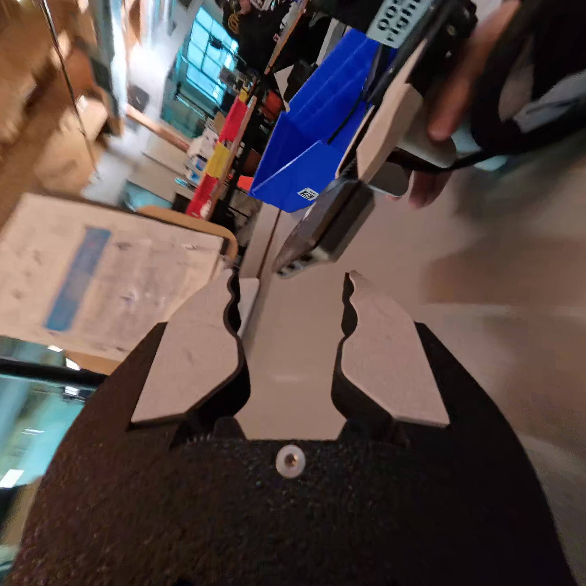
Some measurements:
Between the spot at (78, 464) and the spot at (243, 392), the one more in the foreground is the spot at (78, 464).
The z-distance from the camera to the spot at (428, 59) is 14 cm.
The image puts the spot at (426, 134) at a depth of 16 cm.
